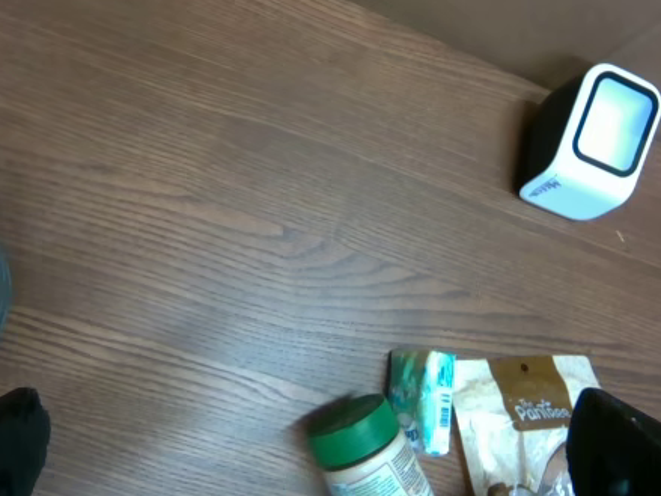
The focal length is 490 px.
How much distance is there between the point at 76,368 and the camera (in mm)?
342

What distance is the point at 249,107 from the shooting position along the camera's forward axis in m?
0.435

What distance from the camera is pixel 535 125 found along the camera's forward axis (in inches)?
20.76

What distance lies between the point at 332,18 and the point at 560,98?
23.8 centimetres

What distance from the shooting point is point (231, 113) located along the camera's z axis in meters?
0.428

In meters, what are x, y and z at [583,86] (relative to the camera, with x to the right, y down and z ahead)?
(0.230, -0.147, 0.465)

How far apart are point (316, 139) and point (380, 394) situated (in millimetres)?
230

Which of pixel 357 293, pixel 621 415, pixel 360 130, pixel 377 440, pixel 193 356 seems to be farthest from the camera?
pixel 360 130

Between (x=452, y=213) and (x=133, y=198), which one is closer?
(x=133, y=198)

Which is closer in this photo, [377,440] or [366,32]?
[377,440]

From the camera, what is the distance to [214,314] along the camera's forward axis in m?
0.385

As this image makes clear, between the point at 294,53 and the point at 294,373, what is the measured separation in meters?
0.295

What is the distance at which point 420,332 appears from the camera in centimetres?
44.5

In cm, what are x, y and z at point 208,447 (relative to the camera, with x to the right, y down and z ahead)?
(-9.2, 15.0, 36.2)

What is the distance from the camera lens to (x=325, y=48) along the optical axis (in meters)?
0.477

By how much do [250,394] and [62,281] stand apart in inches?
6.61

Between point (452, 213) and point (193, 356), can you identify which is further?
point (452, 213)

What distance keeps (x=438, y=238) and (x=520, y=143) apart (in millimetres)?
153

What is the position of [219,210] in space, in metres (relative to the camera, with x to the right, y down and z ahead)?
(-0.094, -0.032, 0.405)

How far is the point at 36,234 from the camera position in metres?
0.351

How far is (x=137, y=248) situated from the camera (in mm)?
375

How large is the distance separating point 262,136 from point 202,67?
0.272 ft

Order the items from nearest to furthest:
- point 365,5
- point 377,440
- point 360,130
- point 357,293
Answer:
point 377,440
point 357,293
point 360,130
point 365,5
